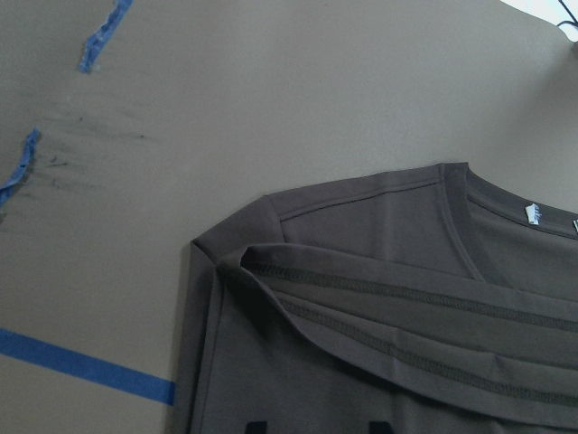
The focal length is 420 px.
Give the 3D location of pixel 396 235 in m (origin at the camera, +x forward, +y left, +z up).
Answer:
(0.272, -0.069, -0.010)

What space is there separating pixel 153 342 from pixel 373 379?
12.2 centimetres

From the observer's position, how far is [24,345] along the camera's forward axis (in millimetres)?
189

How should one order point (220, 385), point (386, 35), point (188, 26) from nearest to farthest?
point (220, 385) → point (188, 26) → point (386, 35)

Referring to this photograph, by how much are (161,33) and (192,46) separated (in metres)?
0.02

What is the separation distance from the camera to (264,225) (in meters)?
0.24

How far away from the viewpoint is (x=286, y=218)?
25.1 cm

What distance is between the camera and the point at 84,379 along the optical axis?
19.3 centimetres

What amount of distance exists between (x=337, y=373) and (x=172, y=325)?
0.305ft

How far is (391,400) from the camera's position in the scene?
0.24 metres

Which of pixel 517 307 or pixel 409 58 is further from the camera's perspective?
pixel 409 58

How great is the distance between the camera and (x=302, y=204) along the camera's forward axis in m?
0.26

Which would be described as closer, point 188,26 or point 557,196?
point 188,26

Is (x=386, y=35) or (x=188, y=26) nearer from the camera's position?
(x=188, y=26)

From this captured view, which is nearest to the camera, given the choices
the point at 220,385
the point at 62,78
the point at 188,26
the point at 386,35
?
the point at 220,385

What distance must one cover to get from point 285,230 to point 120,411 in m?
0.12

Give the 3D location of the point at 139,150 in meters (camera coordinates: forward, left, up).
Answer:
(0.235, 0.084, 0.039)

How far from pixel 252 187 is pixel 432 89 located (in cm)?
17.4

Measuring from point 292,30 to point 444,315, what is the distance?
220mm

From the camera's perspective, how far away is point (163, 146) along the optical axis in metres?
0.24

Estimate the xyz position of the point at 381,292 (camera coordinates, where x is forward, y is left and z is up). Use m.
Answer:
(0.256, -0.056, -0.044)

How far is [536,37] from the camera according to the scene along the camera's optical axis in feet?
1.30

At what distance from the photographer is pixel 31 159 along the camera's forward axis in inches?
8.46
